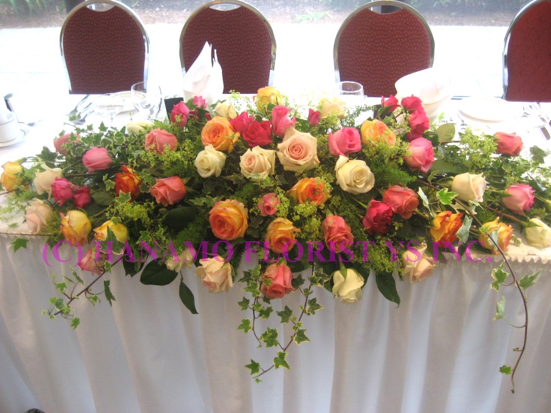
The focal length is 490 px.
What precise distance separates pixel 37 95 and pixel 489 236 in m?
3.30

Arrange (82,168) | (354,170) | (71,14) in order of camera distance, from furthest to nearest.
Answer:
(71,14) → (82,168) → (354,170)

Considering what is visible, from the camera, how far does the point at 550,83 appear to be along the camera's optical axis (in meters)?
2.04

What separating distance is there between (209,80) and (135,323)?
620mm

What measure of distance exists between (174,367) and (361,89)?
2.95ft

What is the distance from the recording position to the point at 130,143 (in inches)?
42.2

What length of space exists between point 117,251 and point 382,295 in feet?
1.75

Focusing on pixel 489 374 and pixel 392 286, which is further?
pixel 489 374

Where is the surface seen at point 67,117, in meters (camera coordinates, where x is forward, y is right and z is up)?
(1.62, -0.68, 0.29)

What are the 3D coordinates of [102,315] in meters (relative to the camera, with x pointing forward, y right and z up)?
(1.17, -0.41, -0.26)

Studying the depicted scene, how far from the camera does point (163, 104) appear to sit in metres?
1.68

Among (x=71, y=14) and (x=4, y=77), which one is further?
(x=4, y=77)

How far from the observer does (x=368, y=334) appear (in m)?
1.08

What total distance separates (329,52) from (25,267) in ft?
9.35

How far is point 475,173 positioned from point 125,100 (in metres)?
1.04

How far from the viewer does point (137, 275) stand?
1058mm

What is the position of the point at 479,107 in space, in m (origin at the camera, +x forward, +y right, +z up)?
(1.52, 0.63, 0.31)

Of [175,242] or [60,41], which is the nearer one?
[175,242]

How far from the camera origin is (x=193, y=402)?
133cm

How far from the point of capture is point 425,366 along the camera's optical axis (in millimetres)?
1161

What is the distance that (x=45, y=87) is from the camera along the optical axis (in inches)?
136

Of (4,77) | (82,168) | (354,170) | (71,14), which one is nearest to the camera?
(354,170)

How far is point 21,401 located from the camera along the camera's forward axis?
144 centimetres
